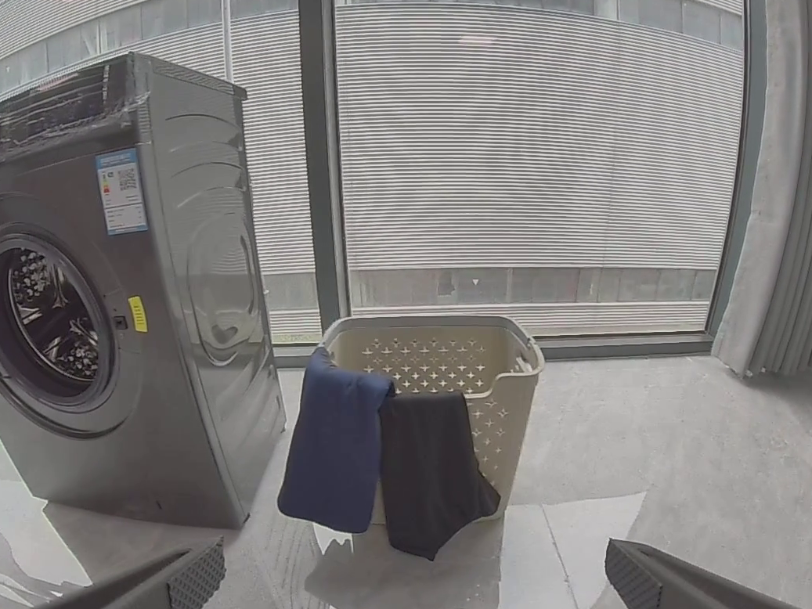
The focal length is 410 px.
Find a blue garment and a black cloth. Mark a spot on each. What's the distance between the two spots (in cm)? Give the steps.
Blue garment: at (333, 467), depth: about 62.5 cm
Black cloth: at (437, 488), depth: about 63.8 cm
Offset in the image plane: about 17.1 cm
Depth offset = 63.8 - 62.5 = 1.3 cm
Straight-line distance = sqrt(offset in the image plane^2 + depth offset^2) = sqrt(17.1^2 + 1.3^2) = 17.1 cm
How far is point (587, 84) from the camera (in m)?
1.066
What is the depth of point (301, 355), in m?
1.352
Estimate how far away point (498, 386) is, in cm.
61.2
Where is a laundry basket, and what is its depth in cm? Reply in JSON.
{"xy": [484, 359], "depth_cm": 85.5}
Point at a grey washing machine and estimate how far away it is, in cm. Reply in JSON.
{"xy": [92, 304], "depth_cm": 52.7}
